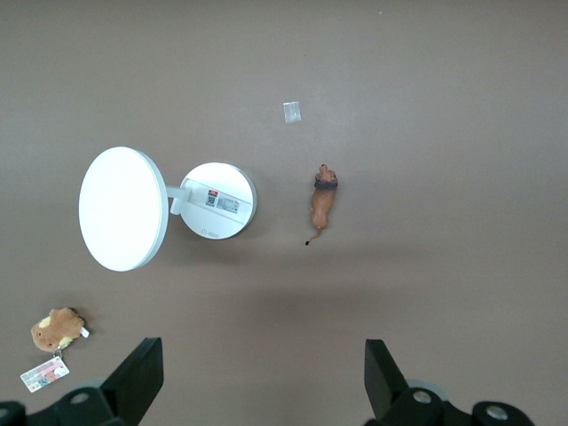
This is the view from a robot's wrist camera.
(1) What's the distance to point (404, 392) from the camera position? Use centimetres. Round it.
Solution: 11
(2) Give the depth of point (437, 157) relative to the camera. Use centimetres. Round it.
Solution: 52
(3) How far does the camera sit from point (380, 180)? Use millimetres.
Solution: 532
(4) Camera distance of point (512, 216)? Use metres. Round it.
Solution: 0.52
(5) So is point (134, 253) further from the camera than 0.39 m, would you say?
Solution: no
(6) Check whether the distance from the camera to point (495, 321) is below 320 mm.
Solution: no
